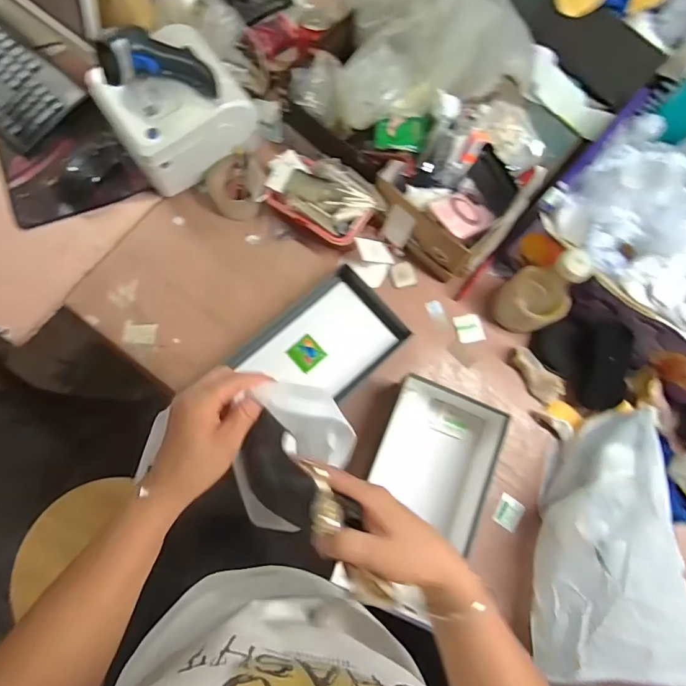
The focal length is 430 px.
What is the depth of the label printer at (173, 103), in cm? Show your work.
Edges: (111, 33), (214, 164)
Physical span ~ 26.3 cm
Apparent span = sqrt((214 - 111)**2 + (164 - 33)**2) = 167 px
Distance = focal length * physical span / apparent span = 430 * 26.3 / 167 = 67.7 cm
